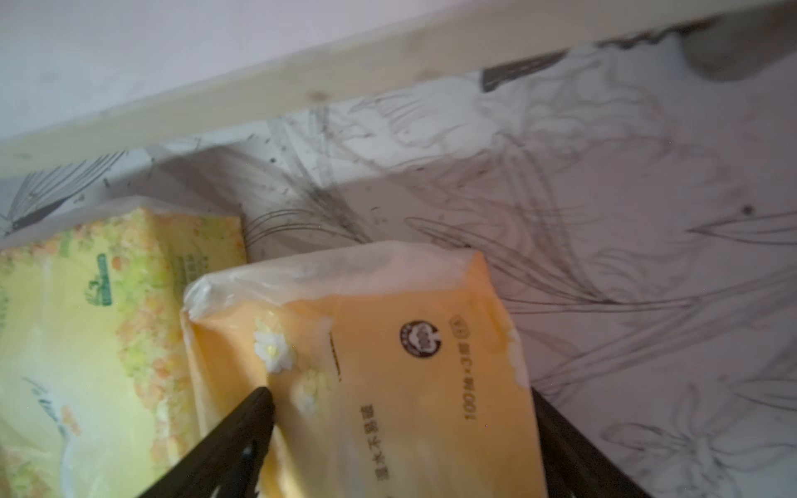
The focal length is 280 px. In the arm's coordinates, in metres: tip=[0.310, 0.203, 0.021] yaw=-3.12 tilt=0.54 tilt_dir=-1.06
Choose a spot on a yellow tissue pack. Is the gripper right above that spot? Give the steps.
Yellow tissue pack: at (98, 410)
Where the gripper would land: (403, 384)
Gap right in the image ≈ -0.097 m
Gap up in the image ≈ -0.004 m
Image right, in the arm's axes = (cos(yaw), sin(yaw)) = (cos(-3.12), sin(-3.12)) = (-1.000, -0.022)
Image up, in the arm's axes = (-sin(yaw), cos(yaw)) = (0.022, -1.000)
Move = gap right × image right + gap up × image up = -0.097 × (-1.000, -0.022) + (-0.004) × (0.022, -1.000) = (0.097, 0.006) m
Target = tip + move = (0.310, 0.203) + (0.097, 0.006) = (0.407, 0.209) m
Distance to move = √(0.097² + 0.006²) = 0.097 m
Lined up (within 0.02 m)? 0.097 ≥ 0.02, so no
